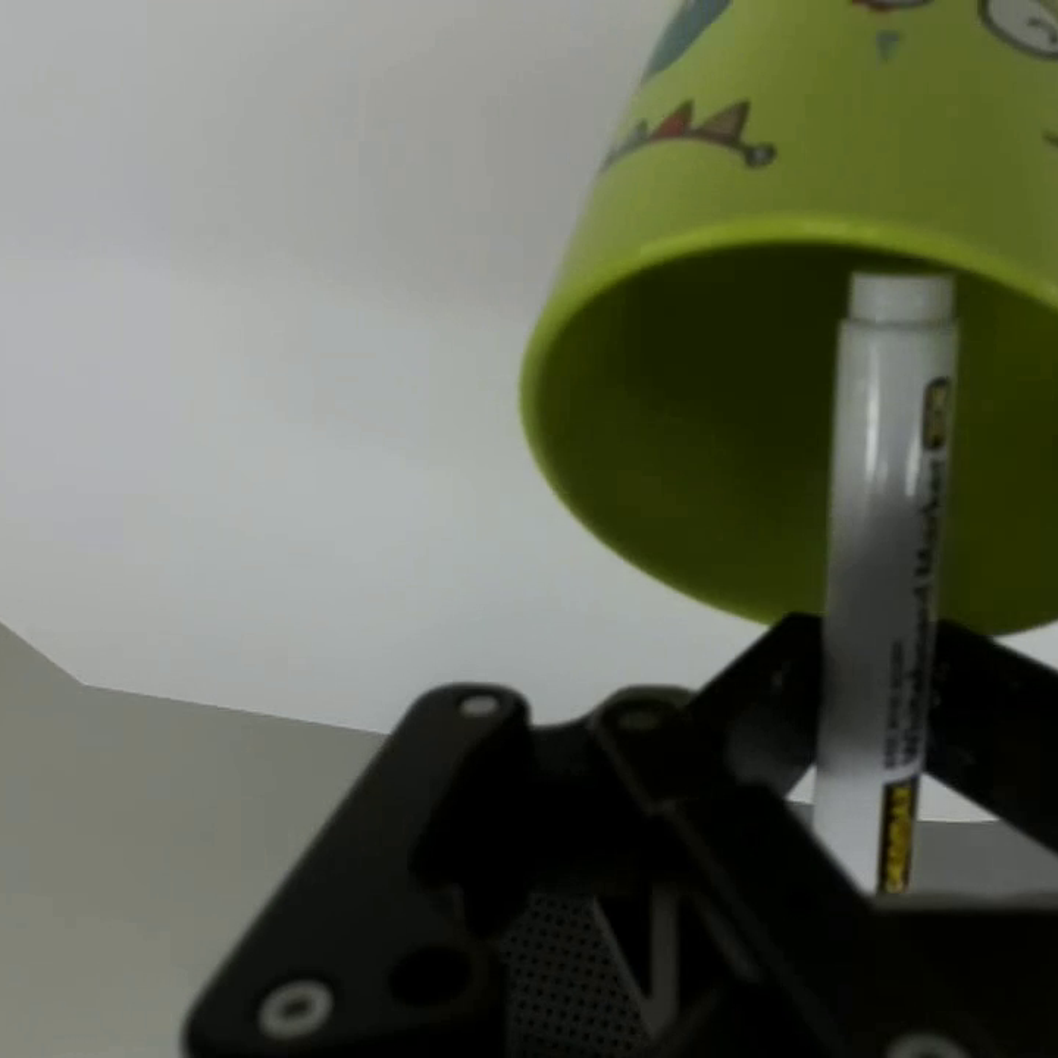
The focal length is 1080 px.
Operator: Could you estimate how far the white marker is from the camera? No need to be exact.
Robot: 5 inches
